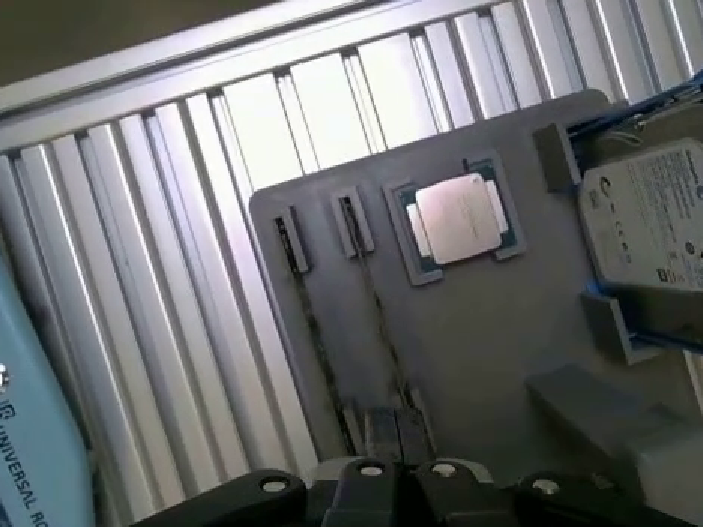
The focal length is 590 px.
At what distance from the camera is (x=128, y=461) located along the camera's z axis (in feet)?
1.112

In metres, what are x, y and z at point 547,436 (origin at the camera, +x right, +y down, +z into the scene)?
(0.109, 0.096, 0.330)

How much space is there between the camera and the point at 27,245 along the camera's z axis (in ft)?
1.098

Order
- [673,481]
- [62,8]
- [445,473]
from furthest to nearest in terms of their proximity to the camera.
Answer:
[62,8]
[673,481]
[445,473]

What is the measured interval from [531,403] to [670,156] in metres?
0.161

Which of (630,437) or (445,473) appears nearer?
(445,473)

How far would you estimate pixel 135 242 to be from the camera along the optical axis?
1.100 feet

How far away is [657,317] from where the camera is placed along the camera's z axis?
273 millimetres

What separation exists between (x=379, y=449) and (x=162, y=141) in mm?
263

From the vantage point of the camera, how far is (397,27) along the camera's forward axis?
32.9 centimetres

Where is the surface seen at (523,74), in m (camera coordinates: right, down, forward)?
(0.097, -0.107, 0.331)

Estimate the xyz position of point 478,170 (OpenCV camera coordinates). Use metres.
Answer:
(0.068, -0.050, 0.316)

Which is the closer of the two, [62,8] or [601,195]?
[601,195]

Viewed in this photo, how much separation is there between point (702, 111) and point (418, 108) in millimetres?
160

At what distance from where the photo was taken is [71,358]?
1.110ft

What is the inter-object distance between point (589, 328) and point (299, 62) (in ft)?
0.724

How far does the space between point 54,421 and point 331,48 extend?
24.7 cm

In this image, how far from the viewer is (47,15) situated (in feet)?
3.851

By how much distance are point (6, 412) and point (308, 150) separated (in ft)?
0.685

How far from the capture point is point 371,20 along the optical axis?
33.0cm

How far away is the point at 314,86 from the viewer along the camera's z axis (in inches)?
13.05

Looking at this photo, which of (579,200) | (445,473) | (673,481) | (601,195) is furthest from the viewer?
(579,200)

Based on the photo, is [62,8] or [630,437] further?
[62,8]
